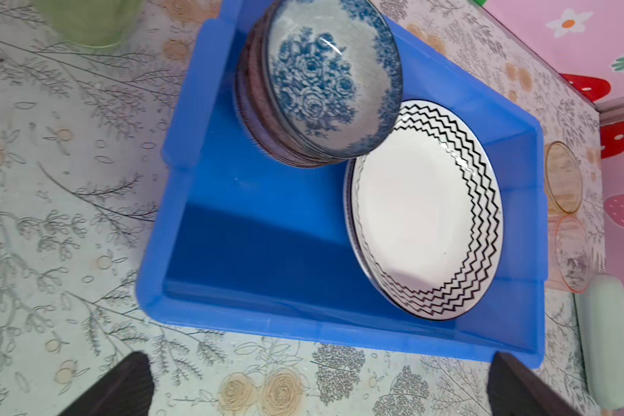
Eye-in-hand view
Prompt: In the image, should the blue-floral bowl at [331, 62] move up or down to reach the white wavy-rimmed plate at [421, 194]?
Response: Down.

Prompt: How should the gripper move sideways to get away from the blue-floral bowl at [331, 62]: to the left or to the right?
Response: Left.

Prompt: If the camera stays put, does the white wavy-rimmed plate at [421, 194] need to go right or left to end up horizontally centred?
Response: Left.

